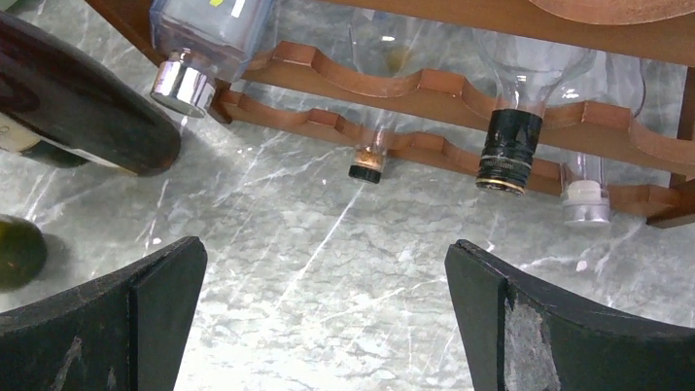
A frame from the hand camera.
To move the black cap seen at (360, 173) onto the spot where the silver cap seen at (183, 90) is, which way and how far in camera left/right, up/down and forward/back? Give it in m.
Left: 0.108 metres / up: 0.042 metres / back: 0.122 metres
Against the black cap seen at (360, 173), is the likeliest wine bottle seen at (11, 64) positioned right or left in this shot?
Left
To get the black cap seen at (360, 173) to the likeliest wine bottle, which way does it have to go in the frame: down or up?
Up
